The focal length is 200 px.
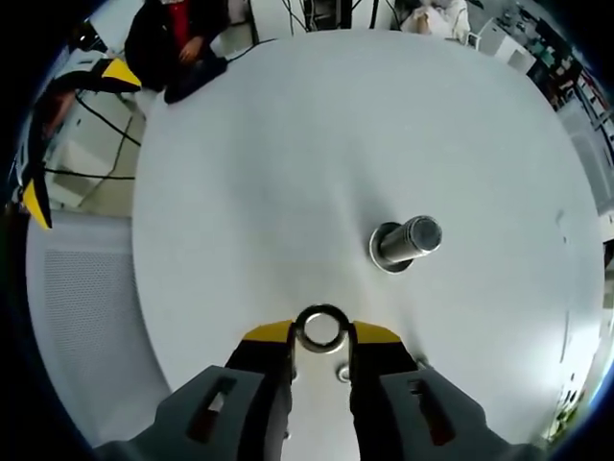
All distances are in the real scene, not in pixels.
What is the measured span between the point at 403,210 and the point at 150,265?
0.25 metres

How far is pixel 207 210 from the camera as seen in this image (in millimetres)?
165

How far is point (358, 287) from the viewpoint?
0.14 metres

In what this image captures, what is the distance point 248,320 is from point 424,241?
13.5 centimetres

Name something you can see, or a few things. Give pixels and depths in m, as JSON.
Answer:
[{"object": "bolt", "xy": [407, 241], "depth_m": 0.090}]

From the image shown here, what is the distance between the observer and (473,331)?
12.8 centimetres

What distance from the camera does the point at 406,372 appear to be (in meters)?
0.06

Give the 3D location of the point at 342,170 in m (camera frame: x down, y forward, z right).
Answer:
(-0.054, 0.164, 0.023)

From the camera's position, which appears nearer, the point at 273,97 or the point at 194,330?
the point at 194,330

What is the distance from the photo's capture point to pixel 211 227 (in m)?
0.16

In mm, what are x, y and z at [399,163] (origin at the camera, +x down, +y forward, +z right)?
(-63, 163, 76)

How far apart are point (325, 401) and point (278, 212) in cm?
16.4

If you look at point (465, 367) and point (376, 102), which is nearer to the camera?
point (465, 367)

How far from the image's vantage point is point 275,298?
5.79 inches

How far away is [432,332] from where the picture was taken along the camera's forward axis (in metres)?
0.13

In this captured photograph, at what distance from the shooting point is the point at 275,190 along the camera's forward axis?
0.16 m

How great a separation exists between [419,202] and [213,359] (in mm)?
225
